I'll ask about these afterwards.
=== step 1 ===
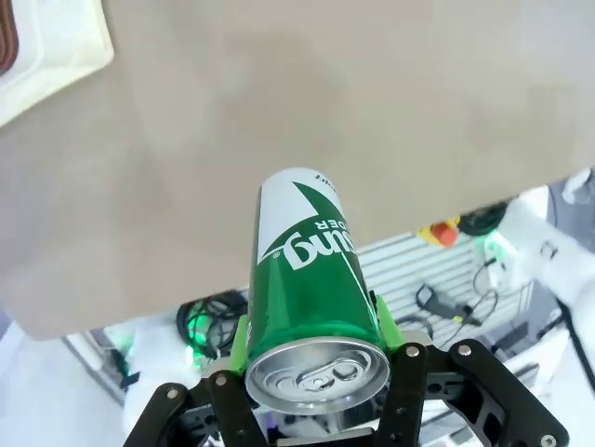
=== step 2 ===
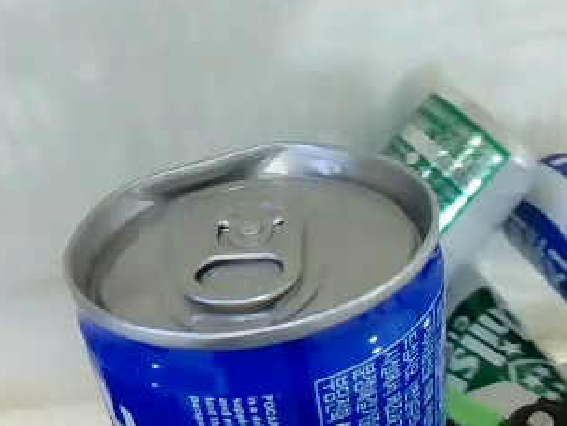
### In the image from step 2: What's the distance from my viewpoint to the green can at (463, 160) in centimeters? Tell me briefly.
The depth of the green can at (463, 160) is 23.0 cm.

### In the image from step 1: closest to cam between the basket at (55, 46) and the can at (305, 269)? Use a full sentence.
Between the basket at (55, 46) and the can at (305, 269), the one more in the foreground is the can.

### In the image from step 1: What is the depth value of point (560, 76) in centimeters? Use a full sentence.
Seen from the camera, point (560, 76) lies at a depth of 40.0 cm.

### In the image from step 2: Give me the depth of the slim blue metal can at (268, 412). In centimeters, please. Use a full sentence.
The distance from the camera to the slim blue metal can at (268, 412) is 8.4 cm.

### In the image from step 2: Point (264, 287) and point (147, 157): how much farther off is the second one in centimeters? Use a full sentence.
Behind point (264, 287), at a greater camera distance, sits point (147, 157), by 17.2 cm.

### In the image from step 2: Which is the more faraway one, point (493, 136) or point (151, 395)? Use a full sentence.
As for point (493, 136) and point (151, 395), the farther away is point (493, 136).

